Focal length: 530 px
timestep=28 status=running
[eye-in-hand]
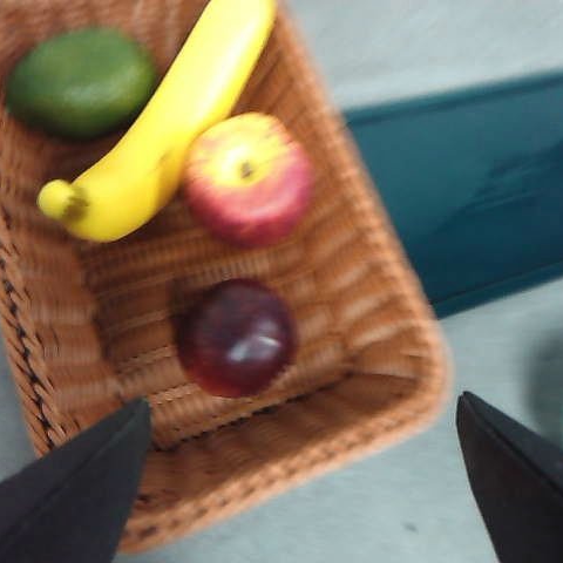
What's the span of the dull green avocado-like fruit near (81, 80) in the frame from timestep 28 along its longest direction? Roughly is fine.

About 8 cm

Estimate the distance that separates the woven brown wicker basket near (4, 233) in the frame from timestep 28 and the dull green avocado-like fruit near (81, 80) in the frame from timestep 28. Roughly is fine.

About 10 cm

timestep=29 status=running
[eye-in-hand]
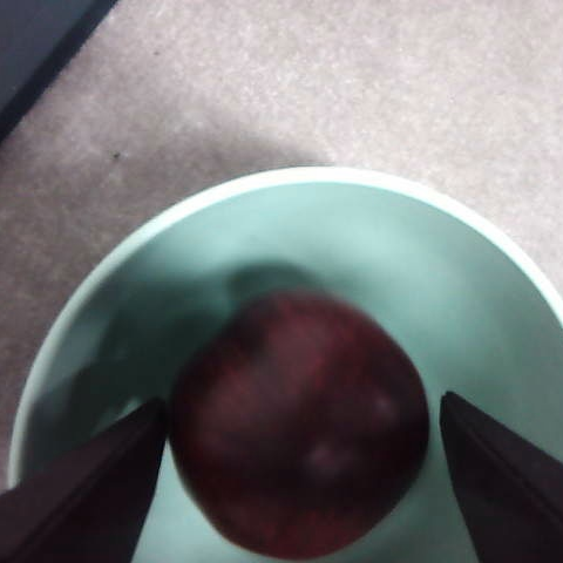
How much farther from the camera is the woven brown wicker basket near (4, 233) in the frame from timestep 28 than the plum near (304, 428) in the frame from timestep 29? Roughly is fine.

15 cm

